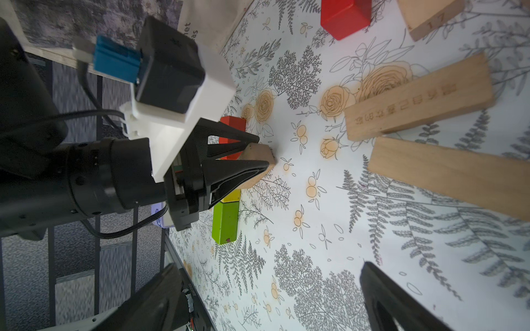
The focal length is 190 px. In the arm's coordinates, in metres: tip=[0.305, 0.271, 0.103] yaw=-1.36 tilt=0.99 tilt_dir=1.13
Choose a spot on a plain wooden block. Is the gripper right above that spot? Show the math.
Plain wooden block: at (484, 179)
Spot straight below the gripper: (355, 237)
Error right in the picture: about 0.072 m
Error up in the picture: about 0.045 m
Picture right, in the arm's axes = (cos(yaw), sin(yaw)) = (cos(-1.36), sin(-1.36)) = (0.209, -0.978)
Picture up, in the arm's axes = (-sin(yaw), cos(yaw)) = (0.978, 0.209)
Move = error right * picture right + error up * picture up = 0.072 * (0.209, -0.978) + 0.045 * (0.978, 0.209) = (0.059, -0.061) m
New position = tip + move = (0.305, 0.271) + (0.059, -0.061) = (0.364, 0.210) m
Distance to move = sqrt(0.059^2 + (-0.061)^2) = 0.085 m
Lined up (within 0.02 m)? 0.085 >= 0.02, so no
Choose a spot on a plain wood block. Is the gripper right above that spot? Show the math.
Plain wood block: at (426, 14)
Spot straight below the gripper: (355, 237)
Error right in the picture: about 0.054 m
Error up in the picture: about 0.137 m
Picture right, in the arm's axes = (cos(yaw), sin(yaw)) = (cos(-1.36), sin(-1.36)) = (0.209, -0.978)
Picture up, in the arm's axes = (-sin(yaw), cos(yaw)) = (0.978, 0.209)
Move = error right * picture right + error up * picture up = 0.054 * (0.209, -0.978) + 0.137 * (0.978, 0.209) = (0.145, -0.024) m
New position = tip + move = (0.305, 0.271) + (0.145, -0.024) = (0.450, 0.247) m
Distance to move = sqrt(0.145^2 + (-0.024)^2) = 0.147 m
Lined up (within 0.02 m)? 0.147 >= 0.02, so no
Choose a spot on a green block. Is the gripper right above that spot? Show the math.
Green block: at (225, 209)
Spot straight below the gripper: (355, 237)
Error right in the picture: about -0.186 m
Error up in the picture: about 0.001 m
Picture right, in the arm's axes = (cos(yaw), sin(yaw)) = (cos(-1.36), sin(-1.36)) = (0.209, -0.978)
Picture up, in the arm's axes = (-sin(yaw), cos(yaw)) = (0.978, 0.209)
Move = error right * picture right + error up * picture up = -0.186 * (0.209, -0.978) + 0.001 * (0.978, 0.209) = (-0.038, 0.182) m
New position = tip + move = (0.305, 0.271) + (-0.038, 0.182) = (0.267, 0.453) m
Distance to move = sqrt((-0.038)^2 + 0.182^2) = 0.186 m
Lined up (within 0.02 m)? 0.186 >= 0.02, so no
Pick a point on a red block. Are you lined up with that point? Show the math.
Red block: at (345, 15)
Spot straight below the gripper: (355, 237)
Error right in the picture: about 0.009 m (measured parallel to the ground, though from here the point appears left of the landing spot)
Error up in the picture: about 0.161 m
Picture right, in the arm's axes = (cos(yaw), sin(yaw)) = (cos(-1.36), sin(-1.36)) = (0.209, -0.978)
Picture up, in the arm's axes = (-sin(yaw), cos(yaw)) = (0.978, 0.209)
Move = error right * picture right + error up * picture up = 0.009 * (0.209, -0.978) + 0.161 * (0.978, 0.209) = (0.159, 0.025) m
New position = tip + move = (0.305, 0.271) + (0.159, 0.025) = (0.464, 0.296) m
Distance to move = sqrt(0.159^2 + 0.025^2) = 0.161 m
Lined up (within 0.02 m)? 0.161 >= 0.02, so no
